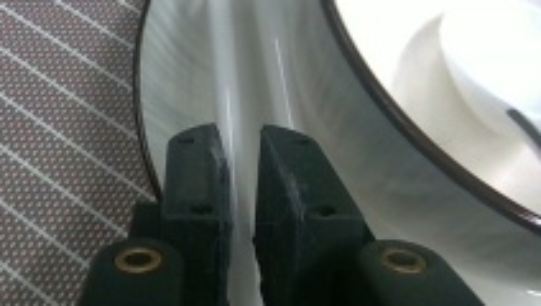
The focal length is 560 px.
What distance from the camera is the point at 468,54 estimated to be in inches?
5.89

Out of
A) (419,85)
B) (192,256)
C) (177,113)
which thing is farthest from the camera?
(419,85)

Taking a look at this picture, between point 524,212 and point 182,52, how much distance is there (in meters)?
0.092

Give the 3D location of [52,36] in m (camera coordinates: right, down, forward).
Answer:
(-0.069, -0.037, 0.169)

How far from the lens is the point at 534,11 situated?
6.14 inches

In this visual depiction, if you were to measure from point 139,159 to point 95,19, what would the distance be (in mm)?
53

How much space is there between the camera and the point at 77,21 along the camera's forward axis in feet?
0.567

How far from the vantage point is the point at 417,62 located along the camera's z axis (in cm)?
15.6

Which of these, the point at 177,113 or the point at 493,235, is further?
the point at 177,113

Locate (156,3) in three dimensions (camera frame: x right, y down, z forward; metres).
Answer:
(-0.029, -0.039, 0.140)

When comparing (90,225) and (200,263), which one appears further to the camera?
(90,225)

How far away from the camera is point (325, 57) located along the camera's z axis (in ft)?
0.328

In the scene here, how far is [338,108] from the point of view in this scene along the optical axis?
0.337 ft

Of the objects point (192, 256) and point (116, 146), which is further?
point (116, 146)

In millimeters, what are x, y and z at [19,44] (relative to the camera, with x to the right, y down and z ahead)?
(-79, -34, 165)

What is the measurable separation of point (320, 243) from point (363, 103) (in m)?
0.027

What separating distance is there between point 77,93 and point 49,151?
0.069 feet

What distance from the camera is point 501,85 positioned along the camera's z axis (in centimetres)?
14.6

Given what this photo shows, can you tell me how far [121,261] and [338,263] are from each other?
3.0cm

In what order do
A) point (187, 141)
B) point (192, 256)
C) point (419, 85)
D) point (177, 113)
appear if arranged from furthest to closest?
point (419, 85), point (177, 113), point (187, 141), point (192, 256)

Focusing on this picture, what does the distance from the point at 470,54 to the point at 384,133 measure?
0.068 m

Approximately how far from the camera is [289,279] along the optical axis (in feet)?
0.262

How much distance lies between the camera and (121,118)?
0.161m
